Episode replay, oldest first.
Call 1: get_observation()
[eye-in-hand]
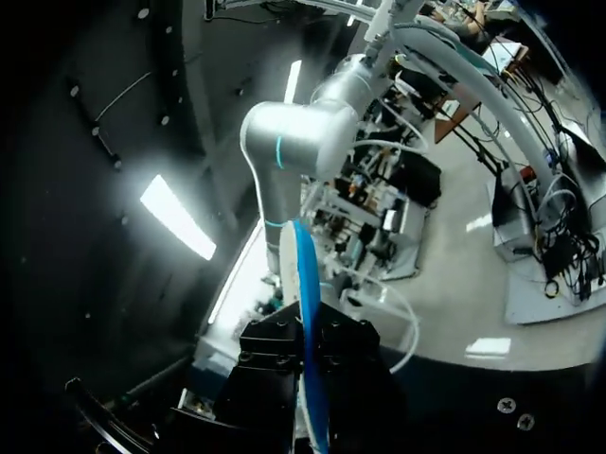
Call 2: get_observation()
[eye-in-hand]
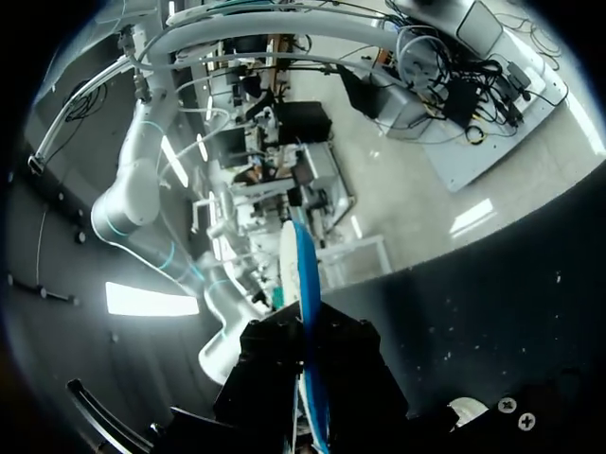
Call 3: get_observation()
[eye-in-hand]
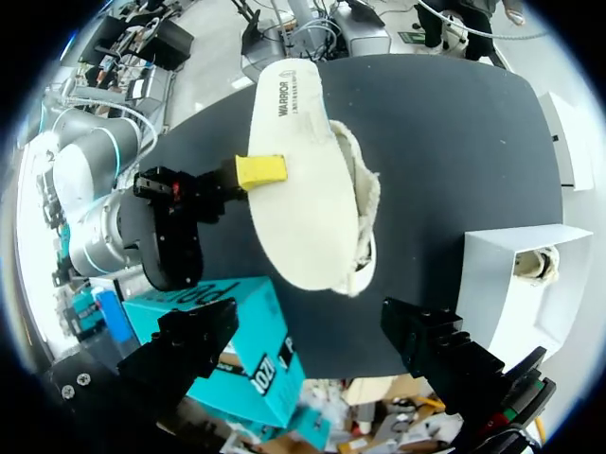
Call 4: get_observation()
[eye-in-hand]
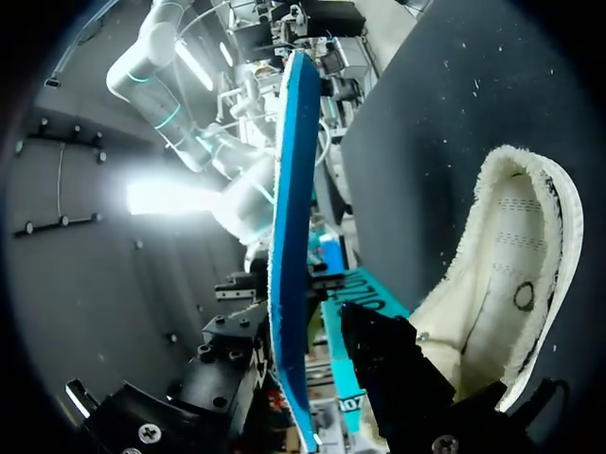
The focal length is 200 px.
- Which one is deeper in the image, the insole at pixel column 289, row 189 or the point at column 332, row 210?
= point at column 332, row 210
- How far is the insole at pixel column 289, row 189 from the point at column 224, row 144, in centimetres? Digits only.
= 50
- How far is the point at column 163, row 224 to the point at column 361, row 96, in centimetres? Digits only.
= 345
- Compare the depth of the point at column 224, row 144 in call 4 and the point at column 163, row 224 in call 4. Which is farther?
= point at column 163, row 224 in call 4
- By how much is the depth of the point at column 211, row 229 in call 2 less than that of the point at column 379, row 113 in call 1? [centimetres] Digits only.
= 225
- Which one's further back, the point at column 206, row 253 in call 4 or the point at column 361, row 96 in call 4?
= point at column 206, row 253 in call 4
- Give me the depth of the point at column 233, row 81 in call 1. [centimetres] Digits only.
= 240
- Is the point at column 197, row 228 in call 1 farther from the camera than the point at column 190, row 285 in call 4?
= nope
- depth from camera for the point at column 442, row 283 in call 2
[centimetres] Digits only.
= 16
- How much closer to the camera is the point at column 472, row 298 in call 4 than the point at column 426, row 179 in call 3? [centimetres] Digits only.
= 17
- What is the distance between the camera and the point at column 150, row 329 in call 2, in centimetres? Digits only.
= 237
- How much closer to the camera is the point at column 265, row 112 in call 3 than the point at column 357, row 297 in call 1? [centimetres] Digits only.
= 110
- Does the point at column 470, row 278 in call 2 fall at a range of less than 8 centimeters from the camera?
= nope
